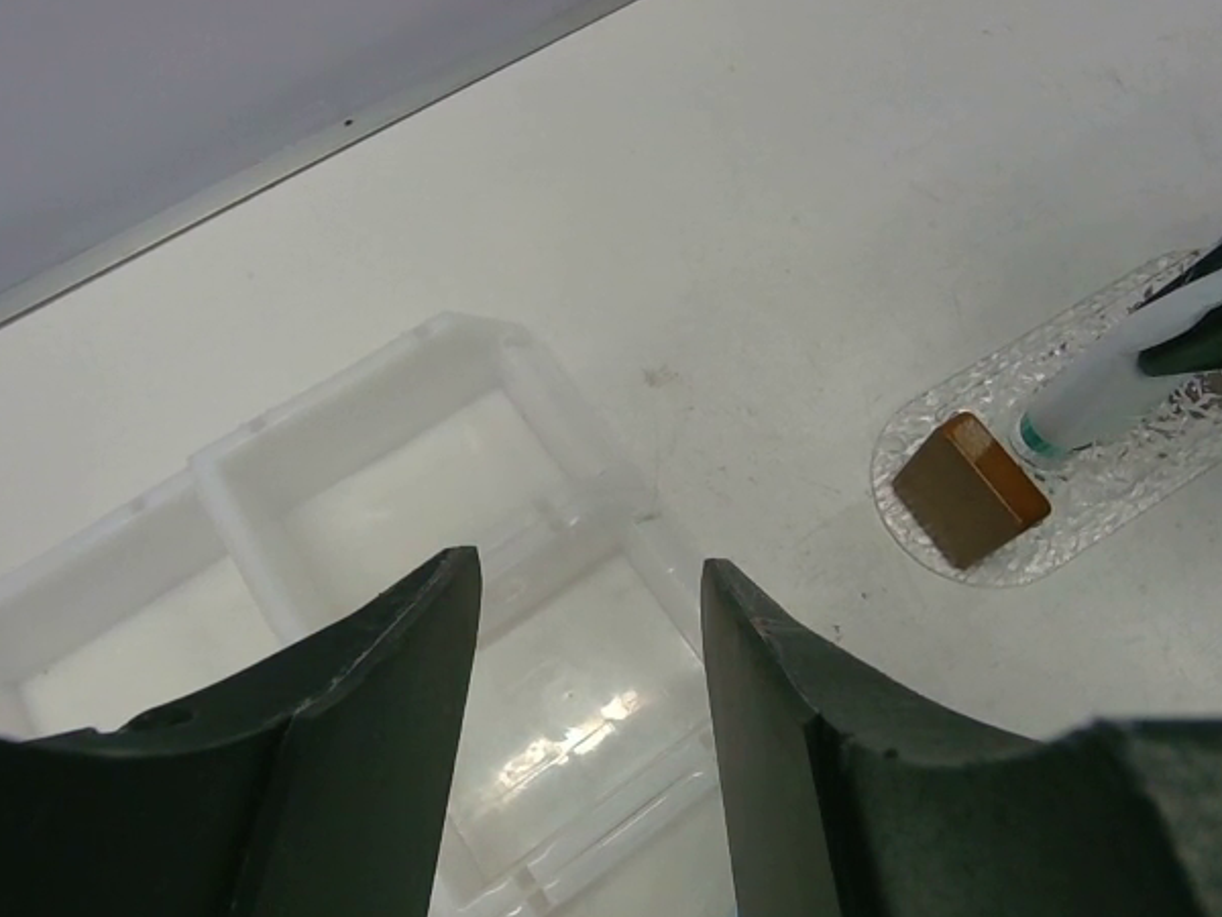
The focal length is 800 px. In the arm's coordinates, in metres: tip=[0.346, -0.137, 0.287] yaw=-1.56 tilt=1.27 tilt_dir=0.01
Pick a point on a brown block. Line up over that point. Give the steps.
Brown block: pixel (968, 492)
Spot straight below the gripper: (620, 719)
Offset right in the picture: about 0.162 m
Offset up in the picture: about 0.095 m
Picture right, in the arm's axes = (cos(yaw), sin(yaw)) = (cos(-1.56), sin(-1.56)) = (0.011, -1.000)
Picture up, in the arm's axes = (-sin(yaw), cos(yaw)) = (1.000, 0.011)
Move = offset right * picture right + offset up * picture up = 0.162 * (0.011, -1.000) + 0.095 * (1.000, 0.011) = (0.097, -0.161) m
New position = tip + move = (0.346, -0.137) + (0.097, -0.161) = (0.443, -0.298) m
Length of the move = sqrt(0.097^2 + (-0.161)^2) = 0.188 m
Lined up before the move (within 0.02 m)? 0.188 >= 0.02, so no
